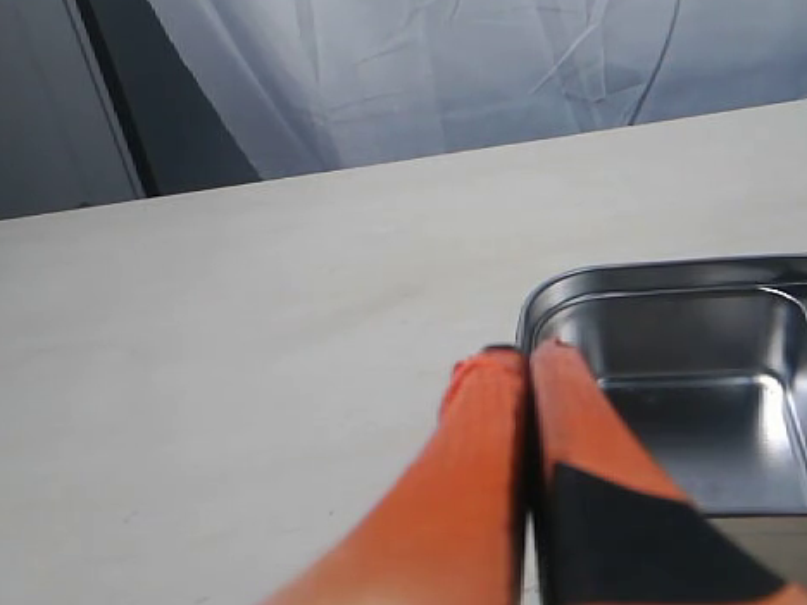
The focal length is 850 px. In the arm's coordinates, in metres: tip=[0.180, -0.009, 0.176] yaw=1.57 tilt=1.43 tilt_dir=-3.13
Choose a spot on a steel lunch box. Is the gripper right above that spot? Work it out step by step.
Steel lunch box: at (780, 271)
Spot straight below the gripper: below the picture
Error right in the picture ≈ 0.113 m
Error up in the picture ≈ 0.243 m
Picture right, in the arm's axes = (cos(yaw), sin(yaw)) = (cos(1.57), sin(1.57)) = (0.001, 1.000)
Picture up, in the arm's axes = (-sin(yaw), cos(yaw)) = (-1.000, 0.001)
Move = error right * picture right + error up * picture up = 0.113 * (0.001, 1.000) + 0.243 * (-1.000, 0.001) = (-0.243, 0.113) m
Goal = tip + move = (0.180, -0.009) + (-0.243, 0.113) = (-0.063, 0.104) m
Distance to move = sqrt((-0.243)^2 + 0.113^2) = 0.268 m
Lined up (within 0.02 m)? 0.268 >= 0.02, so no
